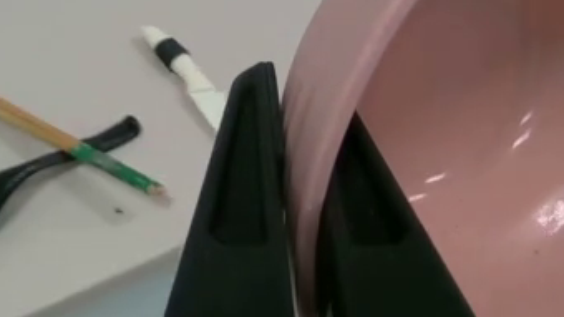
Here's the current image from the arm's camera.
depth to the spot at <344, 193>:
90 mm
range to the spot at <219, 236>:
82 mm
farther object (the spot at <412, 117> | the spot at <208, 112>):
the spot at <208, 112>
the spot at <508, 168> depth (from camera):
164 mm
depth of the spot at <48, 83>:
457 mm
the spot at <483, 170> range from camera:
163 mm
distance the spot at <508, 168> to the spot at <48, 83>:
403 mm
measured distance the spot at <412, 117> to the spot at <219, 236>:
83 mm
